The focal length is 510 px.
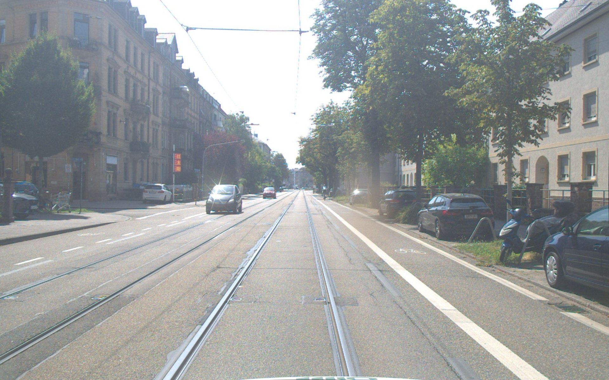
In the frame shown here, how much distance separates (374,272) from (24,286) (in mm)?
5897

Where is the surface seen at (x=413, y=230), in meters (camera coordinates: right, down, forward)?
(4.02, 1.61, 19.77)

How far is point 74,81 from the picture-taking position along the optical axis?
2732 centimetres

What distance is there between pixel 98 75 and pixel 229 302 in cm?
3957

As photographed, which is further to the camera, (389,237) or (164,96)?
(164,96)

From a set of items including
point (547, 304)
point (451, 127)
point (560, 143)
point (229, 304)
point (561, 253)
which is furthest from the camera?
point (560, 143)

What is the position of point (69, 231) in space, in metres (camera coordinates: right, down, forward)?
(-8.28, 1.46, 17.70)

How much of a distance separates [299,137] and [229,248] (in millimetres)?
66065

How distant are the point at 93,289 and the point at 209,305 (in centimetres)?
210

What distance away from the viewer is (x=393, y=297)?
743cm

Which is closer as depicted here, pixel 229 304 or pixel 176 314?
pixel 176 314

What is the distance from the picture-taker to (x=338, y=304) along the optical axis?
6.98 meters

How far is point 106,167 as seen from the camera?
43.1m

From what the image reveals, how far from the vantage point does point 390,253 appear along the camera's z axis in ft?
41.3

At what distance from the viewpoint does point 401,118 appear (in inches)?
859

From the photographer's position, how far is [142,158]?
2043 inches

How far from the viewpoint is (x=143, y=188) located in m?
49.6

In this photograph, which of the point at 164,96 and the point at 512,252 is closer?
the point at 512,252

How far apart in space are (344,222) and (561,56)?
38.6 ft

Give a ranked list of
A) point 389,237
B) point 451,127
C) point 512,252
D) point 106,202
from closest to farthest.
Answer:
point 512,252 → point 389,237 → point 451,127 → point 106,202

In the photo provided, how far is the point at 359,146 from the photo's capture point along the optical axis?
4067 centimetres

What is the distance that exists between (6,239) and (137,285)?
798 cm

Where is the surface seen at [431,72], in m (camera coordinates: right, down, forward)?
(5.43, -4.86, 22.77)
